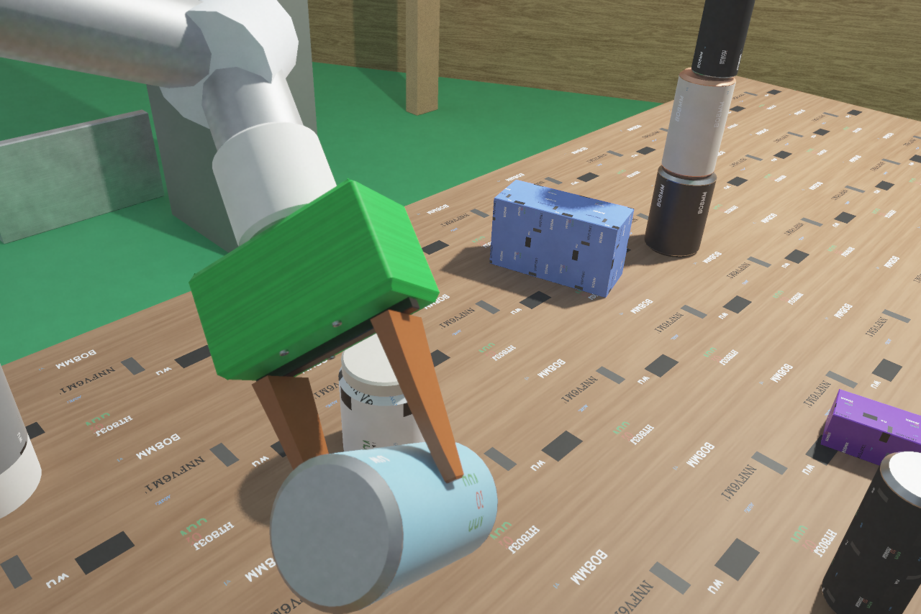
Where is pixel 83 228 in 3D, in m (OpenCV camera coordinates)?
(-1.202, -0.249, 2.350)

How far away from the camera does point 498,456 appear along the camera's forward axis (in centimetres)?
66.2

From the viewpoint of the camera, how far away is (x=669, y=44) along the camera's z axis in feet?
11.422

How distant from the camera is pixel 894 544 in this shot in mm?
481

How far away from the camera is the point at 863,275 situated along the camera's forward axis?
3.141 feet

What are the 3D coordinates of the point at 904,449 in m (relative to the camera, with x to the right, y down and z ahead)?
(0.392, 0.126, 0.650)

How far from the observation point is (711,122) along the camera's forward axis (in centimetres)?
88.0

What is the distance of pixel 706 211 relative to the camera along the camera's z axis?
95.1 centimetres

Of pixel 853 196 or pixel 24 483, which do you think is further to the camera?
pixel 853 196

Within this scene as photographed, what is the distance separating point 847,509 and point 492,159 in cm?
246.1

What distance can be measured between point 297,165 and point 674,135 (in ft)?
2.098

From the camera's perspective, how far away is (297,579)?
312 millimetres

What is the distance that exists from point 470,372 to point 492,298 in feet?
0.475

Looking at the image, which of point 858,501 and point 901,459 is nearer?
point 901,459

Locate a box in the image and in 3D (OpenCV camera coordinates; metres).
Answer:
(560, 236), at (0.119, -0.084, 0.878)

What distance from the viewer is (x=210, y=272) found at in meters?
0.391

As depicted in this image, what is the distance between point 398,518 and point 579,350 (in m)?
0.523

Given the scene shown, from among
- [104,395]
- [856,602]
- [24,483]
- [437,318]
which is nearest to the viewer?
[856,602]
